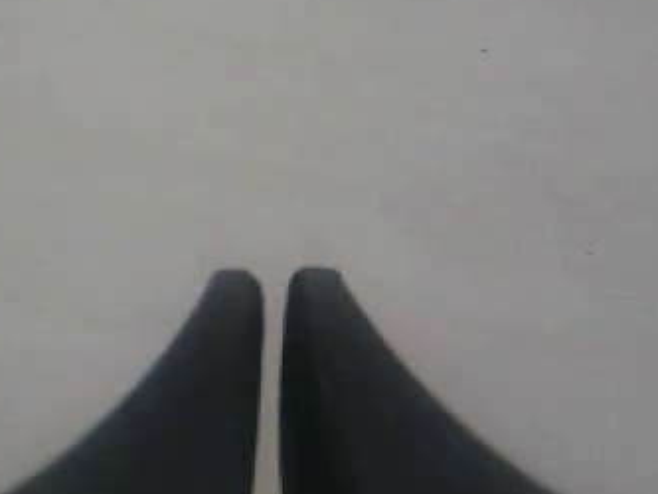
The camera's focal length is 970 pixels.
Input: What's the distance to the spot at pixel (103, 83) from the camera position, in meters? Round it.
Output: 0.48
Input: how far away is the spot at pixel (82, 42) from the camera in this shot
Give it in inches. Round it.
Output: 20
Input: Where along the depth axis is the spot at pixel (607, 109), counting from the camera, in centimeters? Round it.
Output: 48
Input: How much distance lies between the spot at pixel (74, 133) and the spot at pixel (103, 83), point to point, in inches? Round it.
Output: 2
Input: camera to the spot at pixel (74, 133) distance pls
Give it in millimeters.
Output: 451
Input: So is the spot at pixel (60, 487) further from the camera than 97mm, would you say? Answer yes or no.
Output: No
